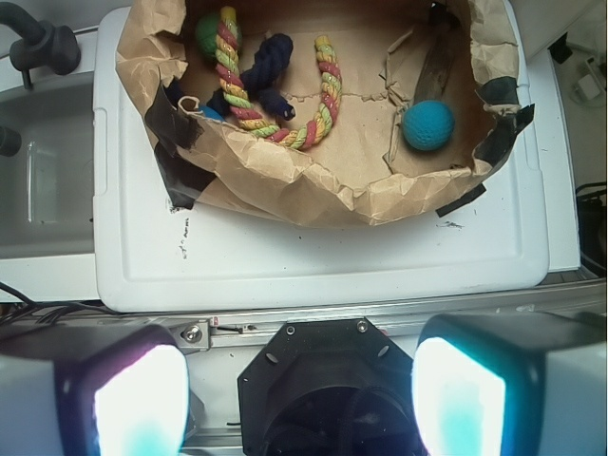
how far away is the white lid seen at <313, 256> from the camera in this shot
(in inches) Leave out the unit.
11.2
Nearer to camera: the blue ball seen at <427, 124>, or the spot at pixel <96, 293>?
blue ball seen at <427, 124>
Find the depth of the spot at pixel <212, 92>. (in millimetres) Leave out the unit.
285
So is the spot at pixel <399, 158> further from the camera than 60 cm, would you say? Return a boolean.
False
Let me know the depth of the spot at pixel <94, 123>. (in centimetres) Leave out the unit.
29.3
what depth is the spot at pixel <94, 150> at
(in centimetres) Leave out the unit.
29.2
